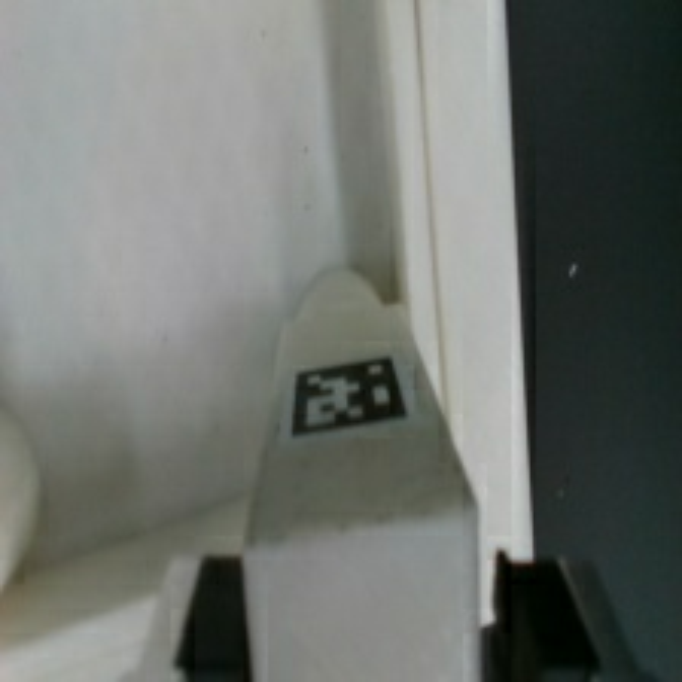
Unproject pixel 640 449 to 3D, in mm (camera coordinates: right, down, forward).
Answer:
(101, 22, 165)

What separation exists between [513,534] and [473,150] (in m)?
0.06

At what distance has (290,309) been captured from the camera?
147mm

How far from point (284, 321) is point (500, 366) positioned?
2.50 inches

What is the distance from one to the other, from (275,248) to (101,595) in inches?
3.02

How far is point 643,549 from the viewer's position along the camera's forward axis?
17.0 cm

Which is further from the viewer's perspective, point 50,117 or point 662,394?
point 662,394

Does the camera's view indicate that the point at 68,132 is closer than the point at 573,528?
Yes

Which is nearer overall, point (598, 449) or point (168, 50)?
point (168, 50)

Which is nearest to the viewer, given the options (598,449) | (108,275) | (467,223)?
(467,223)

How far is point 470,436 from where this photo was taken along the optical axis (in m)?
0.13

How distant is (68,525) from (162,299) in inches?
2.07

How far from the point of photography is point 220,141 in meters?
0.14

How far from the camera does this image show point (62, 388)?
0.481ft

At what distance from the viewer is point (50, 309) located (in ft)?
0.47

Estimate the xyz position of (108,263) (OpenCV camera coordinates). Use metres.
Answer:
(-0.070, -0.012, 0.142)

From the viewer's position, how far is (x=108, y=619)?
13.6cm

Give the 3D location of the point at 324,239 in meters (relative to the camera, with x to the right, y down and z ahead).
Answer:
(-0.007, -0.016, 0.144)

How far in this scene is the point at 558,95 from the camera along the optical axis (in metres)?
0.15

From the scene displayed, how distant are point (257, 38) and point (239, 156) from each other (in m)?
0.02

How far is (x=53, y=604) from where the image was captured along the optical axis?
144 mm

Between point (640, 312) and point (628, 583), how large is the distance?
56 mm

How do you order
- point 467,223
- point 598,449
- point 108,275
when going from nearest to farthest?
point 467,223
point 108,275
point 598,449
